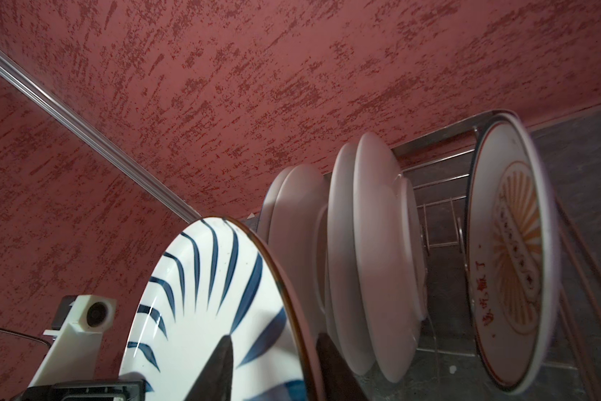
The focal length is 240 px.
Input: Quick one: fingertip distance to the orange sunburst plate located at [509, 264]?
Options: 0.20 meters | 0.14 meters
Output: 0.20 meters
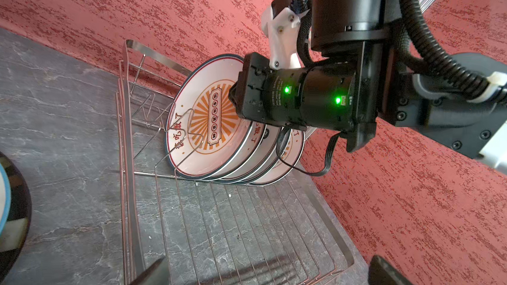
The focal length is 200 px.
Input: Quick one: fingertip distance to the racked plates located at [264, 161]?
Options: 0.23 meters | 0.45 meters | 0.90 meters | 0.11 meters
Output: 0.23 meters
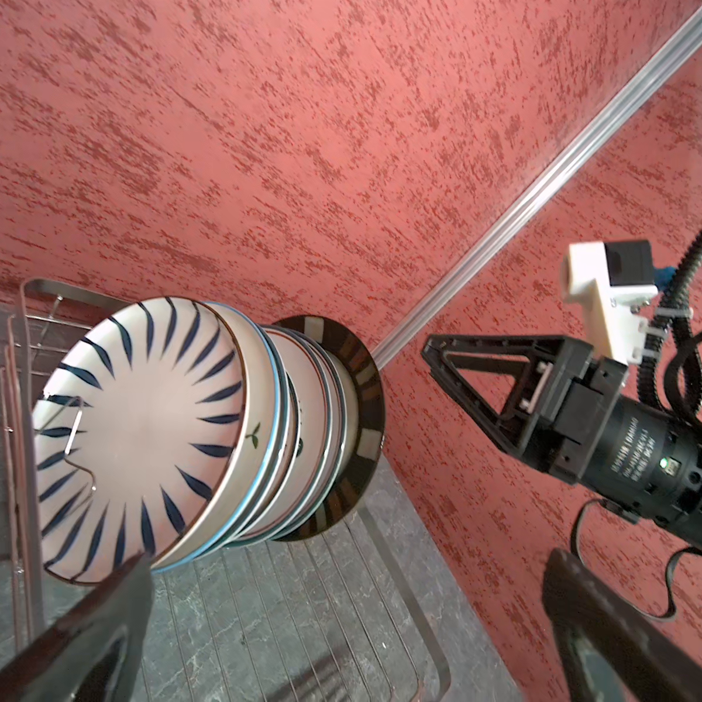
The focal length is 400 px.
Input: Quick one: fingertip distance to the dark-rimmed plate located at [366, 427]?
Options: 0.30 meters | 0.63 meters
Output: 0.30 meters
